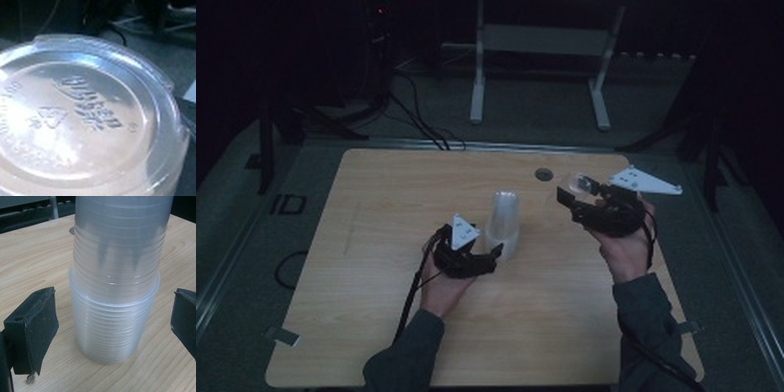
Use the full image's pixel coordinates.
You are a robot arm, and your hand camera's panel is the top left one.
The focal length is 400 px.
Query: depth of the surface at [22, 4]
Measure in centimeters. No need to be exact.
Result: 159 cm
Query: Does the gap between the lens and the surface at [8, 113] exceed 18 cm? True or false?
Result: false
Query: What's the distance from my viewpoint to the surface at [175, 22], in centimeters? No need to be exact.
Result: 208 cm
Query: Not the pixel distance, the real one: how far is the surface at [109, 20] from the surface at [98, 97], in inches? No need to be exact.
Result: 80 in
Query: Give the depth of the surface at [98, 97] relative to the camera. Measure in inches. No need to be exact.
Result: 3 in
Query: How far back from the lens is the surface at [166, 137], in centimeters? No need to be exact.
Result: 8 cm
